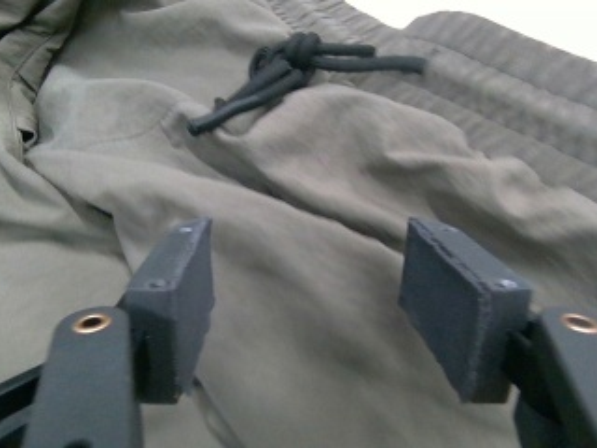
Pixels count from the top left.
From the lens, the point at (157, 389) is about 0.071 m away.
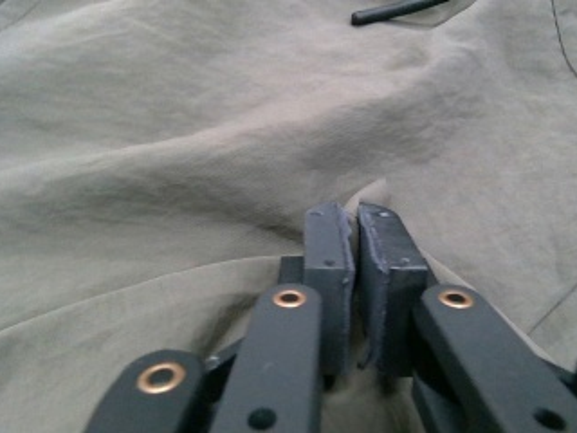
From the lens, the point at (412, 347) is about 0.078 m away.
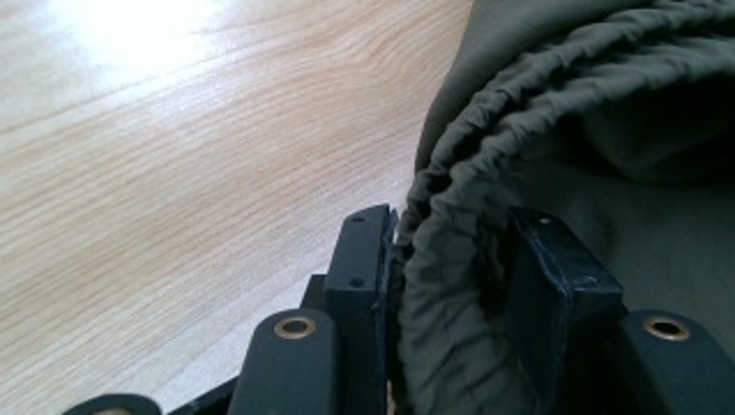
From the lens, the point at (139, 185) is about 0.144 m away.
